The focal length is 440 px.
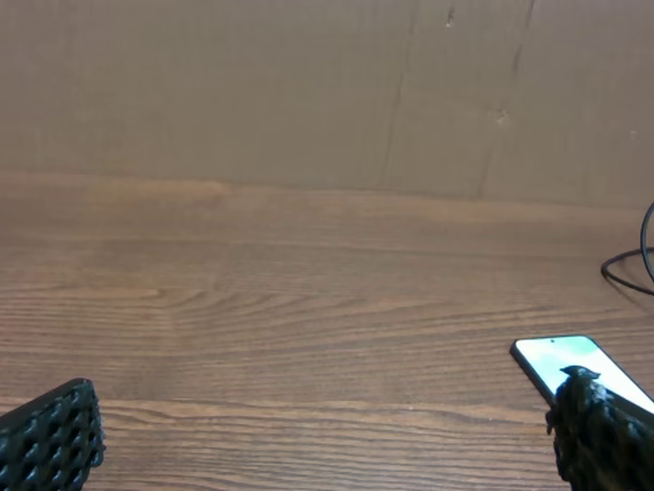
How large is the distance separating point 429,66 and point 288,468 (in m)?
0.491

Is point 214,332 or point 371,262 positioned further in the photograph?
point 371,262

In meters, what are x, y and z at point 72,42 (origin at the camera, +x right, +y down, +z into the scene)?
(-0.299, -0.238, 0.509)

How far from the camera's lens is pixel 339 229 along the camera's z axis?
52.1cm

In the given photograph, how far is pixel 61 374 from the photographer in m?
0.298

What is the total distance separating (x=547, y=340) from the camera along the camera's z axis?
0.374 meters

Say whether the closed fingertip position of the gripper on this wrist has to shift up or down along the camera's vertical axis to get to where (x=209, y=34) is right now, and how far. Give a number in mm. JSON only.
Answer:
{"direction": "up", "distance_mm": 284}

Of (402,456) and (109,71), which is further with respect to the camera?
(109,71)

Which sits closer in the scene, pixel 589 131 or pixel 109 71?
pixel 109 71

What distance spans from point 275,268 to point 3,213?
1.028 feet

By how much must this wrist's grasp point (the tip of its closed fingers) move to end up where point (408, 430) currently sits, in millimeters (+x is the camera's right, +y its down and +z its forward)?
(57, 87, 197)

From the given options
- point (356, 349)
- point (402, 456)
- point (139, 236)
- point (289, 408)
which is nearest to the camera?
point (402, 456)

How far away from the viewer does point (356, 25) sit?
0.530 metres

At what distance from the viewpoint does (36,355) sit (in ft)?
1.016

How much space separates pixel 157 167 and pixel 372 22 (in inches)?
13.04

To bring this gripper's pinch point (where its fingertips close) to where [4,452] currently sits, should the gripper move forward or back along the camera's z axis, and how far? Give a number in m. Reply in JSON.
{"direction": "back", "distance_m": 0.030}

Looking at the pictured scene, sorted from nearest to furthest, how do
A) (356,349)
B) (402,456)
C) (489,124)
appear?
(402,456) < (356,349) < (489,124)

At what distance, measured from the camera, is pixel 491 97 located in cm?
58.6

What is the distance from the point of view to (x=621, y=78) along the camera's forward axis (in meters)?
0.589

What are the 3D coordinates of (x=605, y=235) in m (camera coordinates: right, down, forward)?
(0.364, -0.013, 0.585)

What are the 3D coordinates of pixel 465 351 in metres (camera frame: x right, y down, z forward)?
(0.112, 0.086, 0.363)

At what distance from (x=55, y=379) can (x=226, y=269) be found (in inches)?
6.84

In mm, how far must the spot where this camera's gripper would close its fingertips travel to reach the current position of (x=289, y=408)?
215

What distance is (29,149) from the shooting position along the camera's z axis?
56.4 centimetres

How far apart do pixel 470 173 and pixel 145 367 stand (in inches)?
19.72

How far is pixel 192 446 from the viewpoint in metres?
0.265

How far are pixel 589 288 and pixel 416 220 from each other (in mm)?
203
